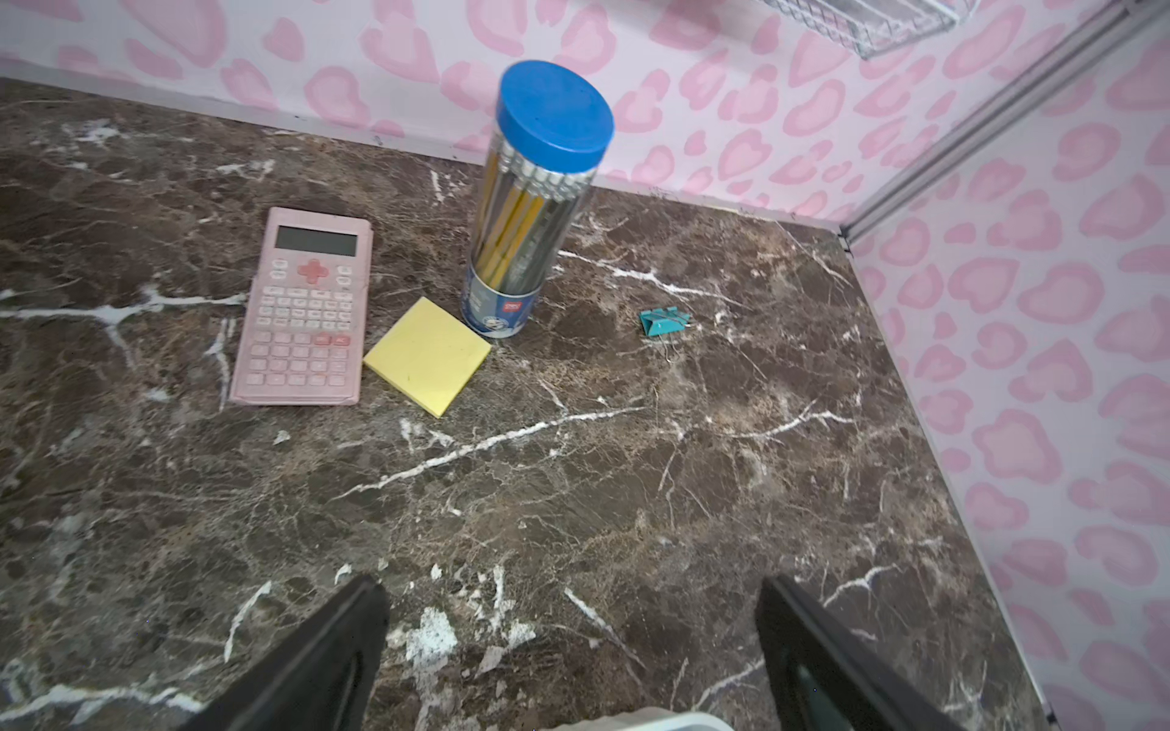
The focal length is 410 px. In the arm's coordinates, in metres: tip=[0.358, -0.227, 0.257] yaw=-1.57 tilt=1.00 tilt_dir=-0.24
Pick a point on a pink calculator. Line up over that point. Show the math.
Pink calculator: at (304, 309)
Spot straight below the gripper: (457, 598)
Gap right in the image ≈ -0.143 m
Gap up in the image ≈ 0.189 m
Image right, in the arm's axes = (cos(yaw), sin(yaw)) = (cos(-1.57), sin(-1.57)) = (0.001, -1.000)
Image up, in the arm's axes = (-sin(yaw), cos(yaw)) = (1.000, 0.001)
Move = gap right × image right + gap up × image up = -0.143 × (0.001, -1.000) + 0.189 × (1.000, 0.001) = (0.189, 0.143) m
Target = tip + move = (0.358, -0.227) + (0.189, 0.143) = (0.547, -0.084) m
Length of the move = √(0.189² + 0.143²) = 0.237 m
Lined up before the move (within 0.02 m)? 0.237 ≥ 0.02, so no
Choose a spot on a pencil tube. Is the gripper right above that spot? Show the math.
Pencil tube: at (532, 209)
Spot straight below the gripper: (457, 598)
Gap right in the image ≈ 0.003 m
Gap up in the image ≈ 0.198 m
Image right, in the arm's axes = (cos(yaw), sin(yaw)) = (cos(-1.57), sin(-1.57)) = (0.001, -1.000)
Image up, in the arm's axes = (-sin(yaw), cos(yaw)) = (1.000, 0.001)
Move = gap right × image right + gap up × image up = 0.003 × (0.001, -1.000) + 0.198 × (1.000, 0.001) = (0.198, -0.003) m
Target = tip + move = (0.358, -0.227) + (0.198, -0.003) = (0.556, -0.230) m
Length of the move = √(0.198² + (-0.003)²) = 0.198 m
Lined up (within 0.02 m)? 0.198 ≥ 0.02, so no
